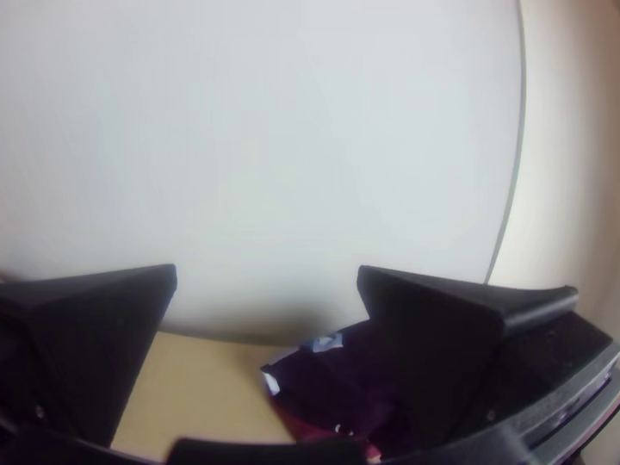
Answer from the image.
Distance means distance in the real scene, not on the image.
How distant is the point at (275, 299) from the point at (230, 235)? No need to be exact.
approx. 7 in
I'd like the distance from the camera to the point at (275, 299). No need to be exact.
approx. 26 in
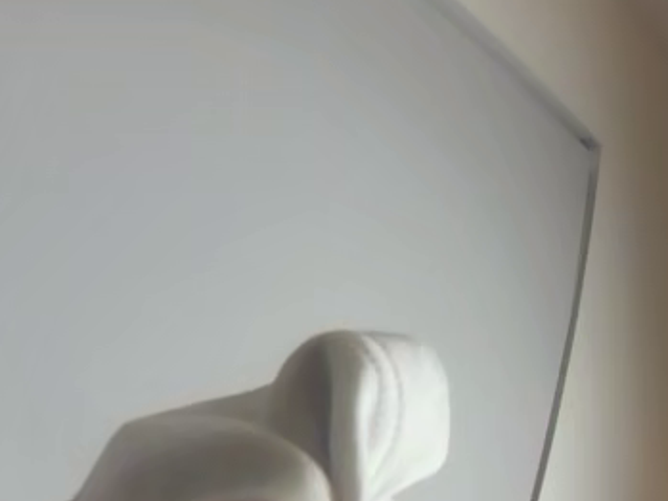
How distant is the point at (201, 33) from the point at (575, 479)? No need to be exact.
approx. 38 in
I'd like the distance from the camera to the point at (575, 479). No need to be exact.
approx. 43 in
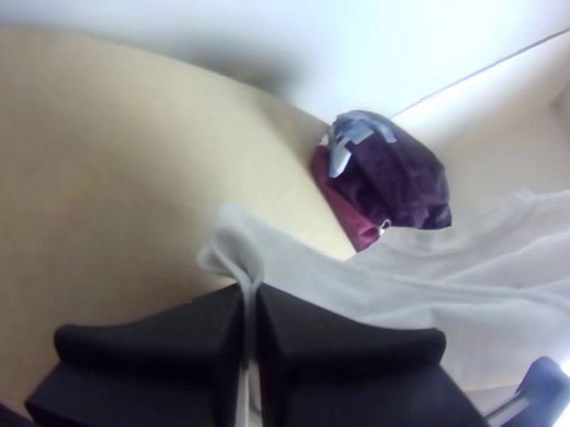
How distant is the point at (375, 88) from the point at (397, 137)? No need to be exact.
approx. 13 in
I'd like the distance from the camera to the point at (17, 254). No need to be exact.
approx. 4 in
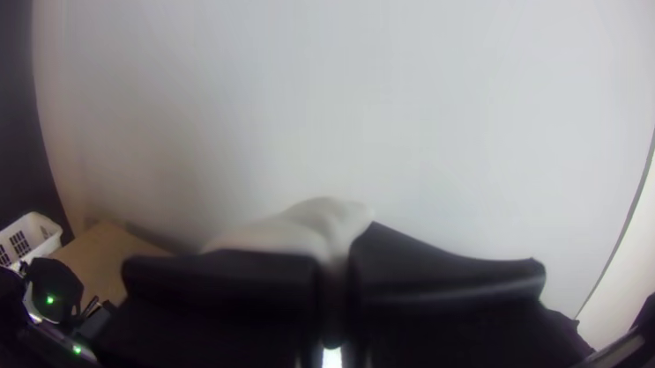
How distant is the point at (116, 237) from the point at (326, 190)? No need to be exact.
approx. 27 in
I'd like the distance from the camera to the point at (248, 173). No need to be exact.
approx. 27 in
